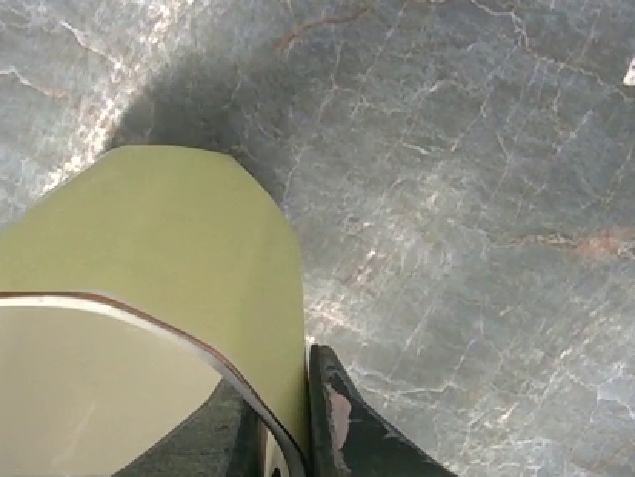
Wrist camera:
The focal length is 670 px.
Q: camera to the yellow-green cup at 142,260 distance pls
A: 10.8cm
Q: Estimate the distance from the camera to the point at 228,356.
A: 9.9cm
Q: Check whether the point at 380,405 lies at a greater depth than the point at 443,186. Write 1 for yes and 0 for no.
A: 1
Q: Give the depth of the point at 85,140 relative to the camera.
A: 20.8cm
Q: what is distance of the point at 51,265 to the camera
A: 10.1cm
